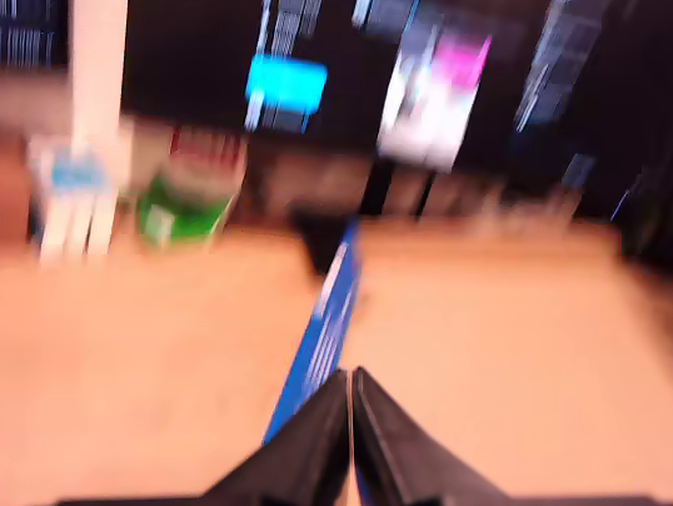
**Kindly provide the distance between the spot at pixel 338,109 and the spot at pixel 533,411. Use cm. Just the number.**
29.6

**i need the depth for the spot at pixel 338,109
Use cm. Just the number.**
50.0

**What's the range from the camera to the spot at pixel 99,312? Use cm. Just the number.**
41.2

